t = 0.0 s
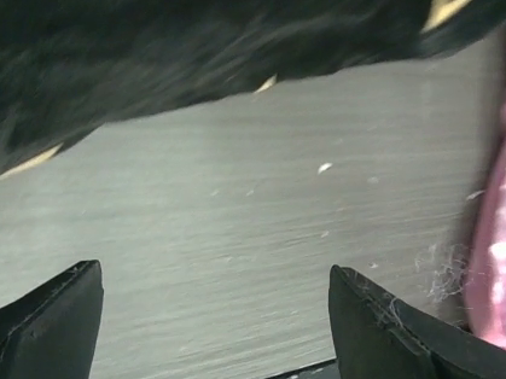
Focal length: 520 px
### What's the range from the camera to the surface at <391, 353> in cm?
~9.4 centimetres

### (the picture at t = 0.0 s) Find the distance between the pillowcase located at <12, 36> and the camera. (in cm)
~14.9 centimetres

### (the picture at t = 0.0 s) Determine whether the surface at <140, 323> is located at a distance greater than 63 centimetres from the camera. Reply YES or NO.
NO

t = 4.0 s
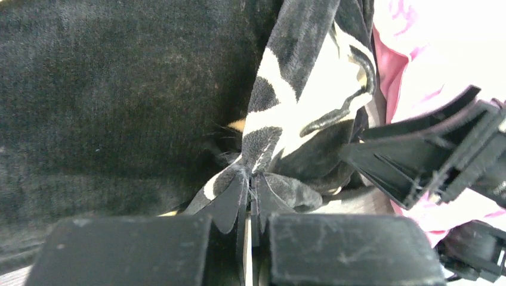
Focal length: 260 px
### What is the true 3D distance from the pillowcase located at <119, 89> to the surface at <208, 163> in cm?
~9.1 centimetres

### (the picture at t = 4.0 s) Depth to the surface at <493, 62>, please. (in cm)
~36.2 centimetres

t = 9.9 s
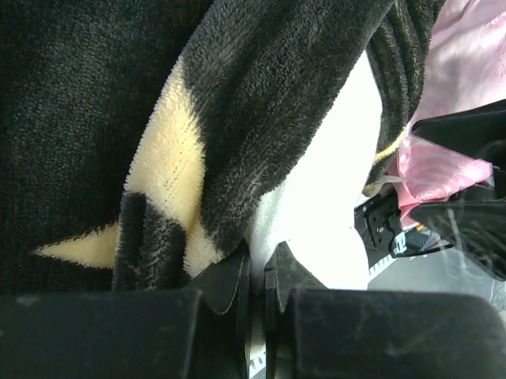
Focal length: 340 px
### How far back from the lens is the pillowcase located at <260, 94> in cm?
~10.9 centimetres

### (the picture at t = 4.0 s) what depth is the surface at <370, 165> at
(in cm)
~24.2 centimetres

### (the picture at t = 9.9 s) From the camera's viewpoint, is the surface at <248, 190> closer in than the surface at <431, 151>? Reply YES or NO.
YES

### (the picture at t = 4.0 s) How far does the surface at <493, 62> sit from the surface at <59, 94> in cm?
~51.2 centimetres

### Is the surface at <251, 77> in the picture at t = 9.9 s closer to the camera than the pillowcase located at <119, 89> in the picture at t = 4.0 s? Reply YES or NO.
YES

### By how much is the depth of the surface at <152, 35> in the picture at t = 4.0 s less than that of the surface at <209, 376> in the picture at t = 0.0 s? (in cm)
26.1 centimetres

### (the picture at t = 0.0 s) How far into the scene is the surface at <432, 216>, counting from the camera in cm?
~57.9 centimetres

